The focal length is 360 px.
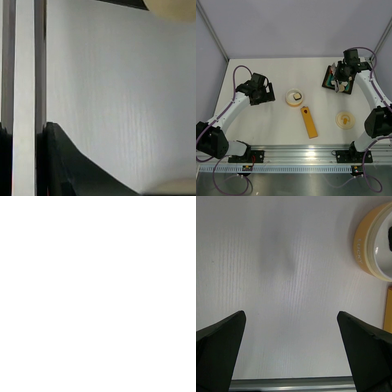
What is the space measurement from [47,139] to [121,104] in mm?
219

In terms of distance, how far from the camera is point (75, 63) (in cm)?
33.0

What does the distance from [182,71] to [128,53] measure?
4.7cm

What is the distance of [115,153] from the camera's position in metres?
0.352

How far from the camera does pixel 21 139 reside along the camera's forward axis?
1.178 ft

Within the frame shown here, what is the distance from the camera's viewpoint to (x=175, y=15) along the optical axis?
0.876 ft

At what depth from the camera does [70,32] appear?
323 millimetres

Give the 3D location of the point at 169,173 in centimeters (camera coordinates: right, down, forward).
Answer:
(6.3, 6.8, 35.1)

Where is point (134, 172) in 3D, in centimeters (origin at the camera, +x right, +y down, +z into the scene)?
(3.2, 7.0, 35.5)

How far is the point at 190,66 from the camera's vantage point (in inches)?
12.62

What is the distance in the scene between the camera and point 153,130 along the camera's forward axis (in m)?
0.341

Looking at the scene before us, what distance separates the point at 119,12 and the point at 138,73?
0.055 m

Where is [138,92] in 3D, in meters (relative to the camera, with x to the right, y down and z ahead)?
(0.034, -0.005, 0.332)

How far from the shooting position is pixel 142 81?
1.079 feet

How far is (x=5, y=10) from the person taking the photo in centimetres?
32.2

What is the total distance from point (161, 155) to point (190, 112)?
0.048 m
